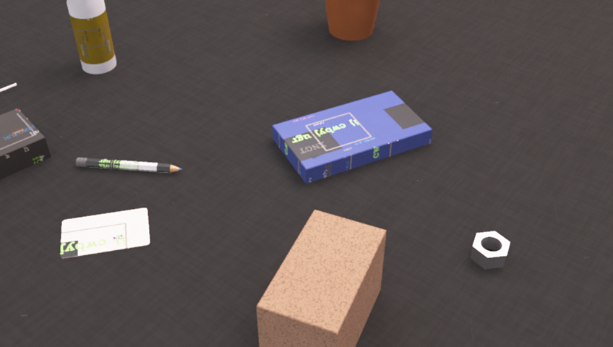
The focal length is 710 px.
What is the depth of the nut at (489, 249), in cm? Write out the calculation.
True size ≈ 3.2 cm
Endpoints: (473, 245), (506, 254)
Apparent size = √((506 - 473)² + (254 - 245)²) = 34 px
Distance = focal length · true size / apparent size = 710 · 3.2 / 34 = 66.8 cm
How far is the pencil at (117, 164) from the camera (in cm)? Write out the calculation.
True size ≈ 11.9 cm
Endpoints: (76, 161), (182, 169)
Apparent size = √((182 - 76)² + (169 - 161)²) = 106 px
Distance = focal length · true size / apparent size = 710 · 11.9 / 106 = 79.7 cm
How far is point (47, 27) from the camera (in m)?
1.036
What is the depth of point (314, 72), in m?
0.942
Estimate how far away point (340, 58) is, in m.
0.969
